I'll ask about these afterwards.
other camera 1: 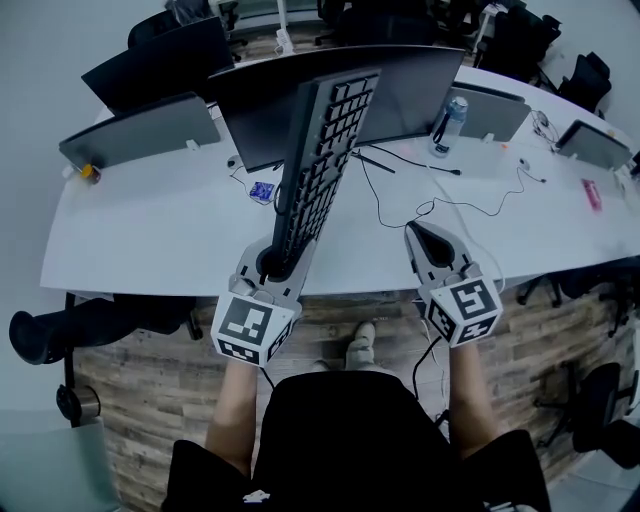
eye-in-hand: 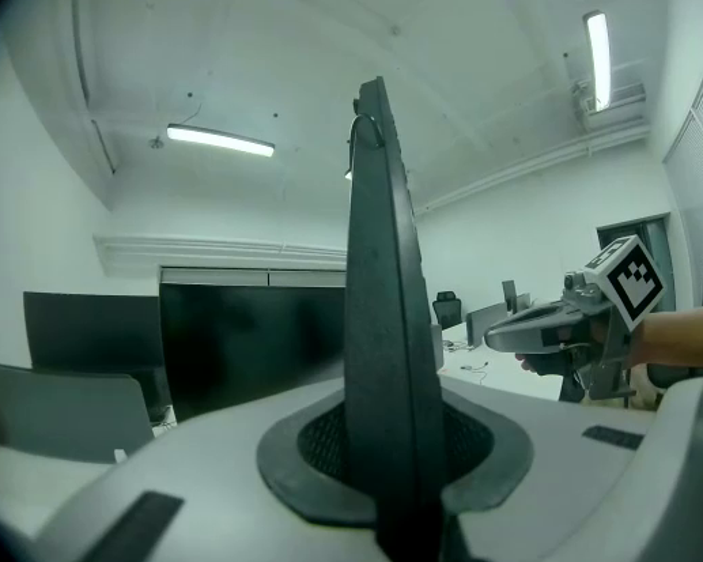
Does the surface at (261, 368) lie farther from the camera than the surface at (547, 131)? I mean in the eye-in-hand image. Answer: No.
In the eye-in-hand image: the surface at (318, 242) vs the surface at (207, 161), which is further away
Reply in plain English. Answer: The more distant is the surface at (318, 242).
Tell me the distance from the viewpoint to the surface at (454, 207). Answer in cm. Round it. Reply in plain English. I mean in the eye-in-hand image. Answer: Its depth is about 349 cm.
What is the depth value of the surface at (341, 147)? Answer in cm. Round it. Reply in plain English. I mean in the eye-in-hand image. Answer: Estimated at 285 cm.
